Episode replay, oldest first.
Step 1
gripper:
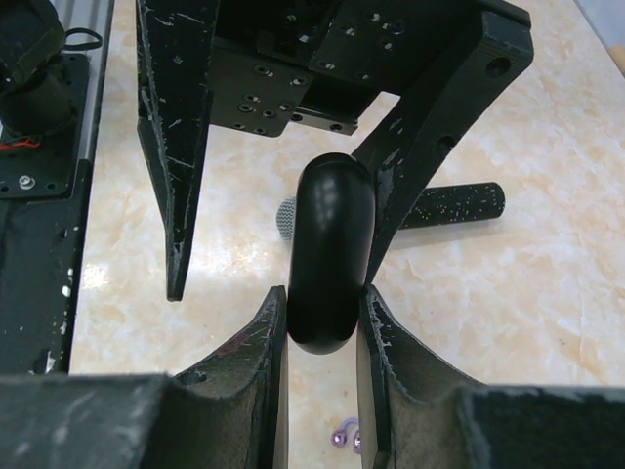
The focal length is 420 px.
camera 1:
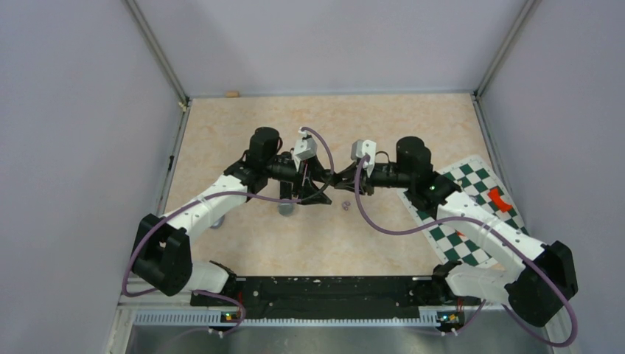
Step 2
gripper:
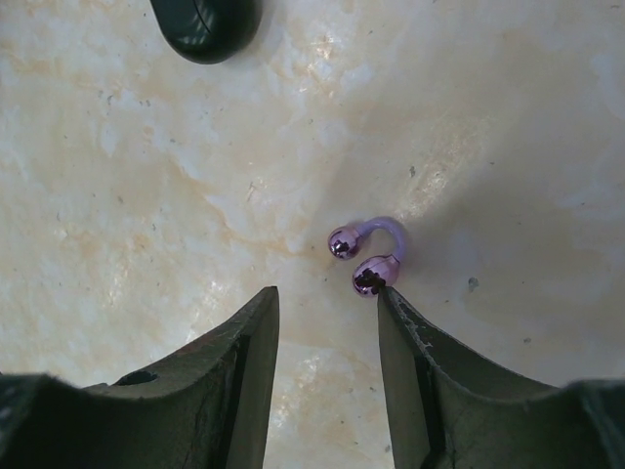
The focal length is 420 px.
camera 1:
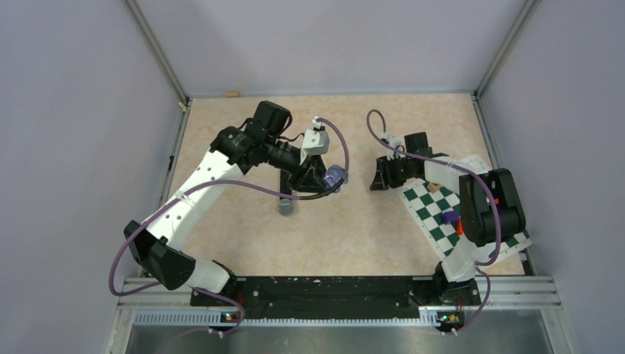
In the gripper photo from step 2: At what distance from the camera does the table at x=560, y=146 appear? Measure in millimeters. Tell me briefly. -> Around 121mm.
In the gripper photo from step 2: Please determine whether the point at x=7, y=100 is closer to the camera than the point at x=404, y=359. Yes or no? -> No
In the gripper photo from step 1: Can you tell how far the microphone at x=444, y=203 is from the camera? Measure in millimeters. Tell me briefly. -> The microphone at x=444, y=203 sits about 417mm away.
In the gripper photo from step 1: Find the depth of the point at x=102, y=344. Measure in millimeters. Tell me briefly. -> Roughly 365mm.
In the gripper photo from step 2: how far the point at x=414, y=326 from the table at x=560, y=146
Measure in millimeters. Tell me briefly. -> Just about 72mm.
